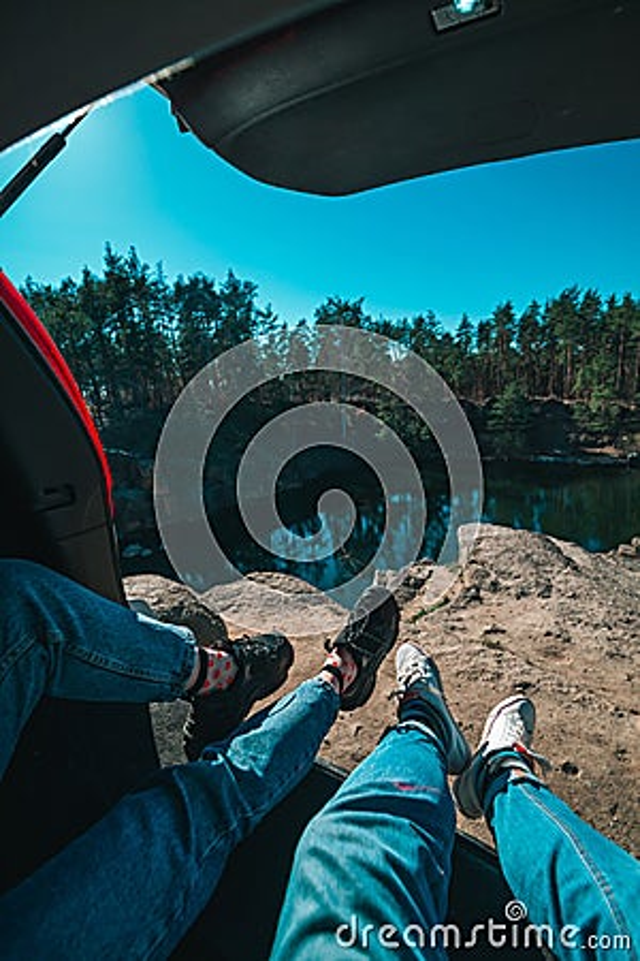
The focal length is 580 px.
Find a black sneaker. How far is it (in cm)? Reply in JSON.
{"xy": [368, 641], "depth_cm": 113.4}
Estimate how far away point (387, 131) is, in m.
0.561
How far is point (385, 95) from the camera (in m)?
0.535
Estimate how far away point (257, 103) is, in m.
0.538
